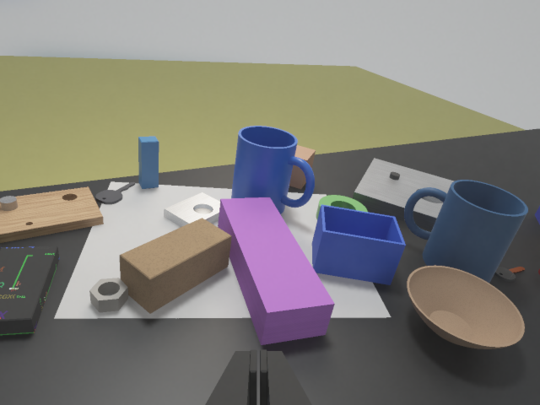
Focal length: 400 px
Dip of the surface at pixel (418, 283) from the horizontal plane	50 degrees
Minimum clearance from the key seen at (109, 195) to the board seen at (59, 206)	4 millimeters
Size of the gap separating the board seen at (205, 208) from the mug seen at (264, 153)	13 millimeters
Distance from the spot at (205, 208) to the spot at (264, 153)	99 millimeters
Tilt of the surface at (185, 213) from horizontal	0 degrees
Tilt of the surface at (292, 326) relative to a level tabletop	90 degrees
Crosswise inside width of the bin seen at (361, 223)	48 millimeters
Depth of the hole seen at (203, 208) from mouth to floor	6 millimeters
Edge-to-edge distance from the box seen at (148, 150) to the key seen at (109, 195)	5 millimeters
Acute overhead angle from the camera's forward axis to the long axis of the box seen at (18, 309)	18 degrees
